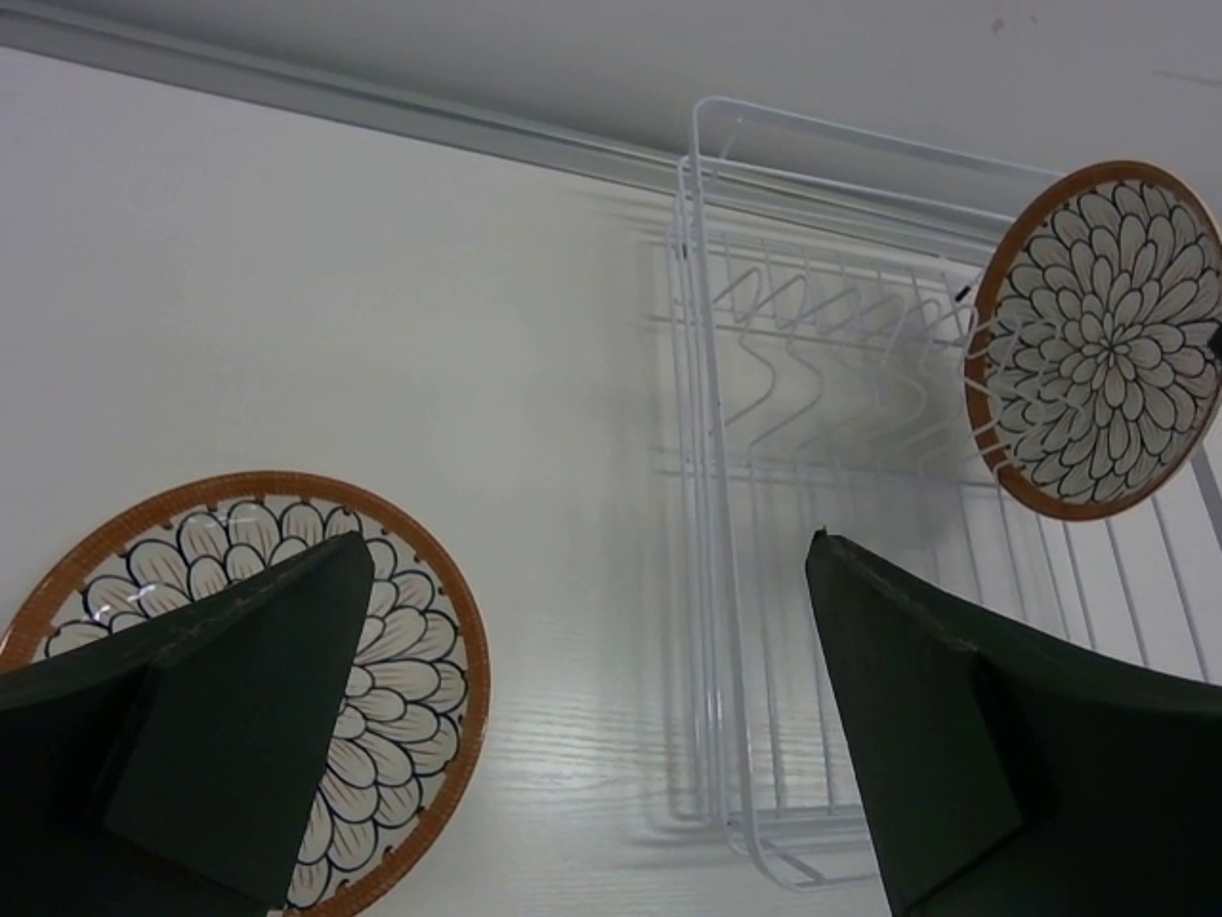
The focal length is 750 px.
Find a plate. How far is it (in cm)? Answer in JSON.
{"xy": [1093, 363], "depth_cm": 40.9}
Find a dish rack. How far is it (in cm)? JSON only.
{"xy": [825, 285], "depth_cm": 55.9}
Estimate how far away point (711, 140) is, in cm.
57.3
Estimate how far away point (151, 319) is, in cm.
40.9
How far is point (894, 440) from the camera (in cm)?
51.9
